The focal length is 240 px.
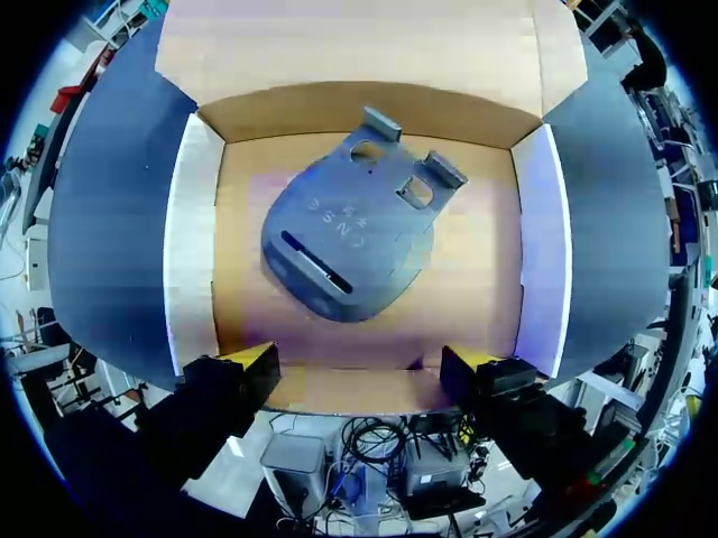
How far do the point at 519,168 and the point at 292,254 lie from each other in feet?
0.449

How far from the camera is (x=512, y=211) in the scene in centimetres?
11.8

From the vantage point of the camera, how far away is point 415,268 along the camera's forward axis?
102 millimetres

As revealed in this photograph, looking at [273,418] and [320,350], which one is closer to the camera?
[320,350]

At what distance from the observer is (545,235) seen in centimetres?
9.5

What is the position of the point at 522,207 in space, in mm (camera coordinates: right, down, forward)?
(95, -33, 114)

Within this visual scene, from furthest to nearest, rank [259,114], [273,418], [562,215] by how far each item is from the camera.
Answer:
1. [273,418]
2. [259,114]
3. [562,215]

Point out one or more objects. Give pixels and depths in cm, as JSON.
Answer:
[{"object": "open box", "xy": [198, 248], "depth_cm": 11.0}, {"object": "grey phone stand", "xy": [348, 240], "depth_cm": 9.9}]

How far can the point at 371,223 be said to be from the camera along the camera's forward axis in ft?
0.326

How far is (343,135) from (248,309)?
4.39 inches

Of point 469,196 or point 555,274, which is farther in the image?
point 469,196

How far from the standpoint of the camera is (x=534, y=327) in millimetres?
100

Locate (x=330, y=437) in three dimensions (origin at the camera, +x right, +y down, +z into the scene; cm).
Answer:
(-12.5, 71.9, 77.4)

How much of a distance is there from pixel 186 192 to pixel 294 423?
38.81 inches

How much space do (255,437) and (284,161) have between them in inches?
50.66

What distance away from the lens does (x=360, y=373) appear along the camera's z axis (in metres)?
0.114

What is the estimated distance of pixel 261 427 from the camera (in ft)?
2.822

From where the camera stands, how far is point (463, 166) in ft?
0.392
